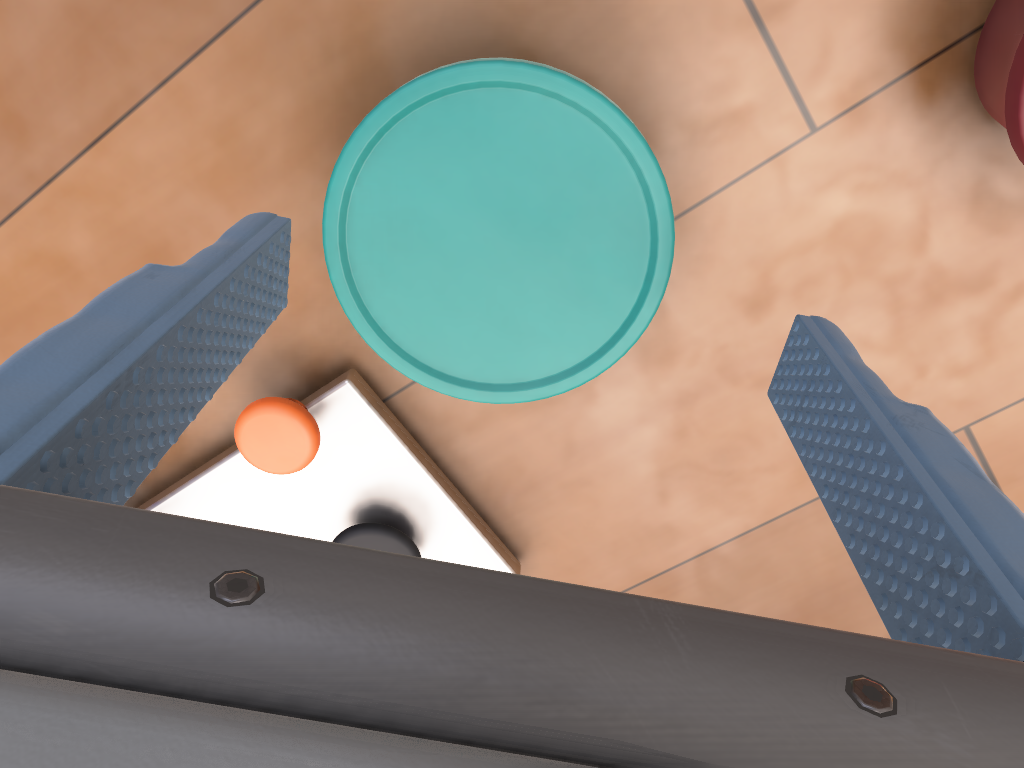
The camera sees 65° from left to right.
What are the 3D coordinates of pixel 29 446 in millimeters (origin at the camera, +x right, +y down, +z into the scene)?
(-61, 8, 102)

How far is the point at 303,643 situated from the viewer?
6.7 cm

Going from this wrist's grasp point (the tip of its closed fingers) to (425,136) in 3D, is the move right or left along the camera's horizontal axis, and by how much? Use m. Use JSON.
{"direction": "left", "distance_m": 0.031}

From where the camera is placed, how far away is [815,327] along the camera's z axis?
19.7cm

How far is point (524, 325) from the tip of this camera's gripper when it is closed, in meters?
0.042

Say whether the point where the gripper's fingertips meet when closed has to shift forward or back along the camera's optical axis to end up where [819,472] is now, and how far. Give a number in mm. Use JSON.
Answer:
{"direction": "back", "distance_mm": 35}

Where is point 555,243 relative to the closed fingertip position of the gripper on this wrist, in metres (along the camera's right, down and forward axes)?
(0.006, -0.022, 0.029)

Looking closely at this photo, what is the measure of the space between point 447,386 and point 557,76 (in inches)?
3.92

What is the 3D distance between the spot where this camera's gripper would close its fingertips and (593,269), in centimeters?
4.0

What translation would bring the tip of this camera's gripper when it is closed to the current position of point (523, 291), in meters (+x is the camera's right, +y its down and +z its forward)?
(-0.003, -0.009, 0.037)

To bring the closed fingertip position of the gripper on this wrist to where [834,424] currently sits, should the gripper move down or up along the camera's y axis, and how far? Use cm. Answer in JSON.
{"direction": "down", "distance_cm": 2.8}

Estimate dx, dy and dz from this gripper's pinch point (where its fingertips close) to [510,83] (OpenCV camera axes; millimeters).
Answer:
(-7, -61, 8)

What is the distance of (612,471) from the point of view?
0.341 metres

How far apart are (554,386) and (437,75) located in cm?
9.9

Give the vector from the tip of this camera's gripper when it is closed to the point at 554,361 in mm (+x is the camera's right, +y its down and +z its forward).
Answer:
(7, 12, 47)

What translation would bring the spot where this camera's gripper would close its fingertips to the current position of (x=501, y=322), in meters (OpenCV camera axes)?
(-0.010, 0.000, 0.041)

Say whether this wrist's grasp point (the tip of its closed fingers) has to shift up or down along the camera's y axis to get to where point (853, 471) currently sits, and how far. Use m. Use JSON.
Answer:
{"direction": "down", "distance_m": 0.037}

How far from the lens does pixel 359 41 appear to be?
0.268 meters

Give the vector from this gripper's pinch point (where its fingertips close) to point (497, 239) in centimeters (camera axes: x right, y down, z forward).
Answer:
(-1.1, -2.3, 2.9)

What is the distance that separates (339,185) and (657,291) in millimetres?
98
